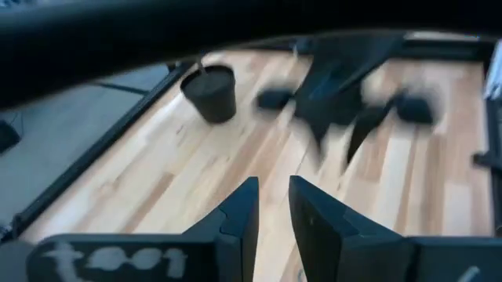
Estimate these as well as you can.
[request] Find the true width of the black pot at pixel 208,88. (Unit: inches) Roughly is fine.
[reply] 4
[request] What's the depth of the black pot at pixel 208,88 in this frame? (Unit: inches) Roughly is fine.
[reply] 21
